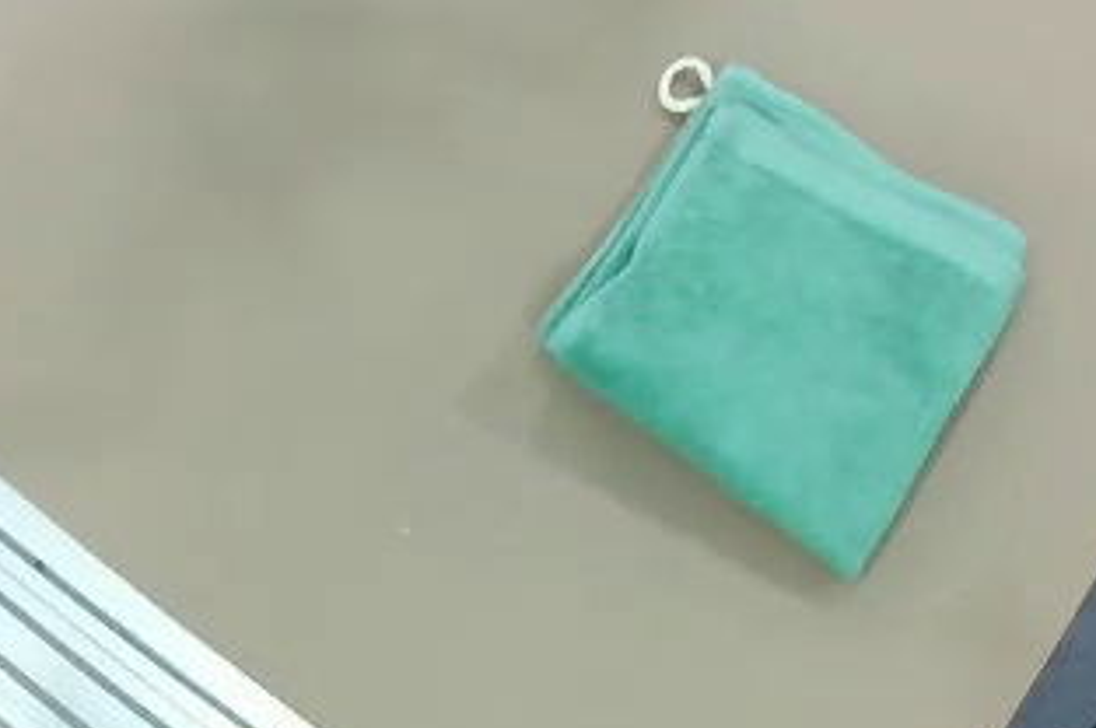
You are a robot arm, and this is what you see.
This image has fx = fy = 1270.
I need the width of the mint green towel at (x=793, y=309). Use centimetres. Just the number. 17.1
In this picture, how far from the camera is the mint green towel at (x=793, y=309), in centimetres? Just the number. 55.4
